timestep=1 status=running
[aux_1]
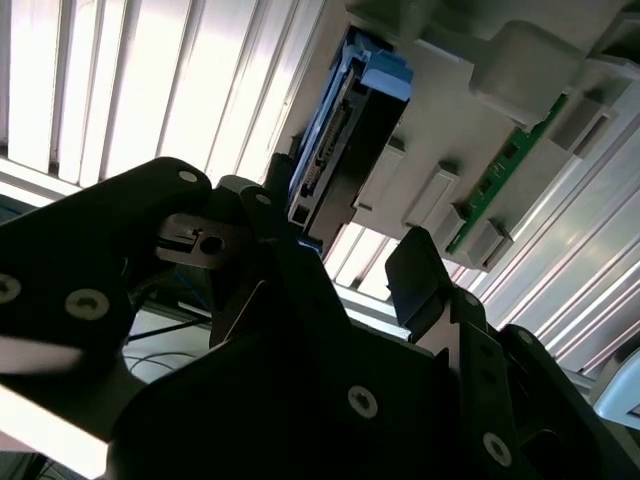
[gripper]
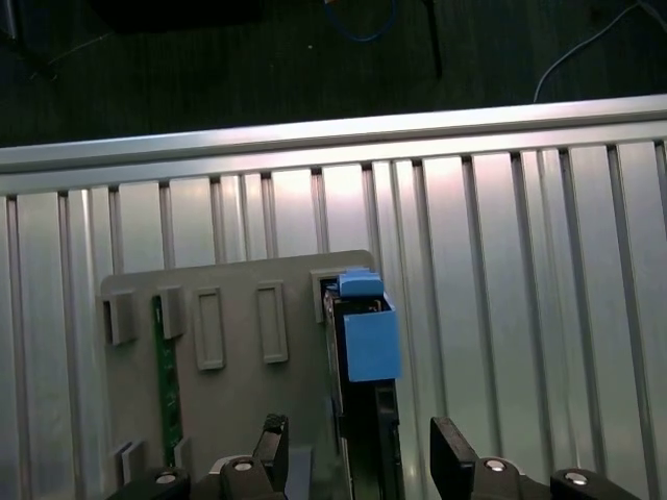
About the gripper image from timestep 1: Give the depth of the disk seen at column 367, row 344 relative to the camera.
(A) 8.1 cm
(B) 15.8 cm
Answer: (B) 15.8 cm
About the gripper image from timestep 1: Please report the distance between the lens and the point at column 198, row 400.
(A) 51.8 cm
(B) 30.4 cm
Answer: (B) 30.4 cm
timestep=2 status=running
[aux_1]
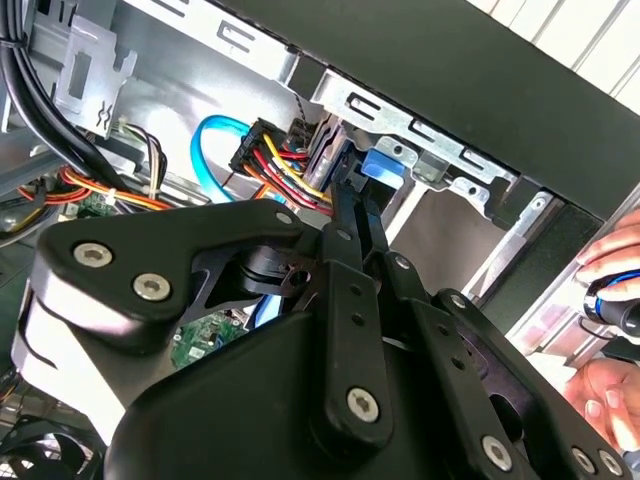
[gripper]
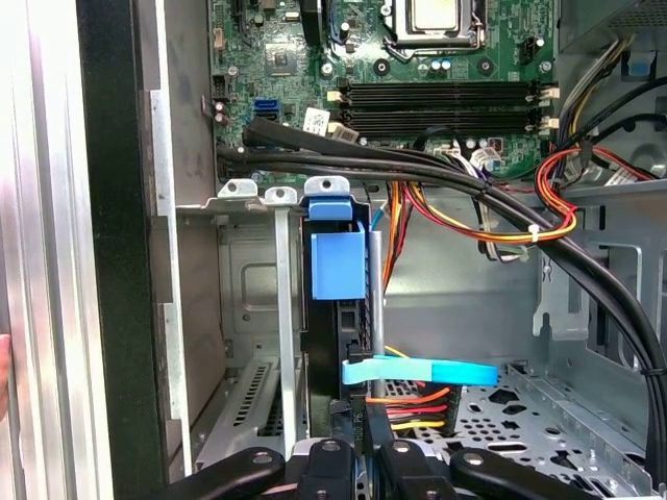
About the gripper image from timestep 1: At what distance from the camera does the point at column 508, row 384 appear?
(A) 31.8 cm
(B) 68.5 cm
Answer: (A) 31.8 cm
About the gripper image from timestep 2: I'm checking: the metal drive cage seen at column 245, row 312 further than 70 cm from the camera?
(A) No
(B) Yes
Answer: (A) No
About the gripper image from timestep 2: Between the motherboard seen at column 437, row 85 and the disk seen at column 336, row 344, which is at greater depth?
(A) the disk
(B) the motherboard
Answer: (B) the motherboard
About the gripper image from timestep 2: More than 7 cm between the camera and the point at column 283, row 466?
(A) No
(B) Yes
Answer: (B) Yes
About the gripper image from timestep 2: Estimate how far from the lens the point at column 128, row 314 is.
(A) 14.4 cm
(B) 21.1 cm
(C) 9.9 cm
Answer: (A) 14.4 cm
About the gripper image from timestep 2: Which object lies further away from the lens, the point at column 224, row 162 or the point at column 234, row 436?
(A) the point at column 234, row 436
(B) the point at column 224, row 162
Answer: (B) the point at column 224, row 162
